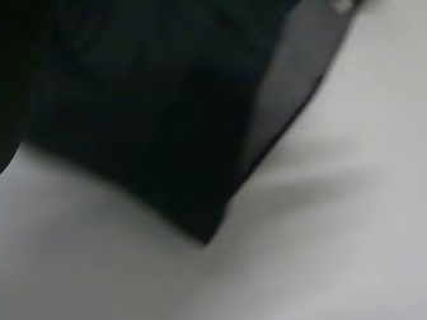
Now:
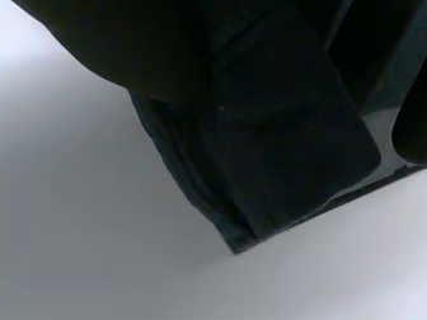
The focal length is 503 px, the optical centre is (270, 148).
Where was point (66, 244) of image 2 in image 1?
out of view
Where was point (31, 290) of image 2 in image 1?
out of view
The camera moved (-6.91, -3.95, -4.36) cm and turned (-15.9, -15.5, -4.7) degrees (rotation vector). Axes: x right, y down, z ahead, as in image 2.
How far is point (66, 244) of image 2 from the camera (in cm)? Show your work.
Same point in image 1: out of view, so can't triangulate
Depth ≈ 17.0 cm
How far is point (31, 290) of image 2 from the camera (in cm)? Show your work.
Same point in image 1: out of view, so can't triangulate
Depth ≈ 16.2 cm
